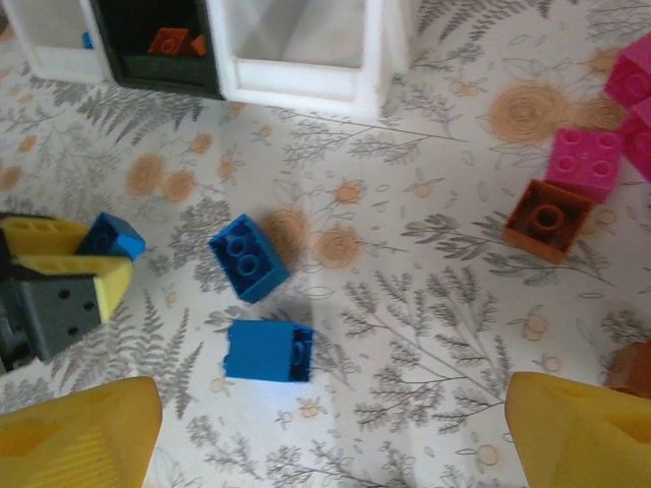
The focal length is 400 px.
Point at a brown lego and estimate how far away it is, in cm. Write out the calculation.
Position in the image: (543, 226)
Opposite edges: (531, 253), (562, 189)
Size in the image = sqrt((562 - 531)^2 + (253 - 189)^2) = 71 px
Physical size: about 3.5 cm
Depth = focal length * physical size / size in the image = 400 * 3.5 / 71 = 19.7 cm
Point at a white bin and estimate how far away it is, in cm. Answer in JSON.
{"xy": [306, 55], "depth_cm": 31.2}
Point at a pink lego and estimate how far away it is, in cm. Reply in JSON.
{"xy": [586, 157], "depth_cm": 20.2}
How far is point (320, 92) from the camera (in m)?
0.25
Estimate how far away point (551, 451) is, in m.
0.08
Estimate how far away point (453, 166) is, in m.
0.25
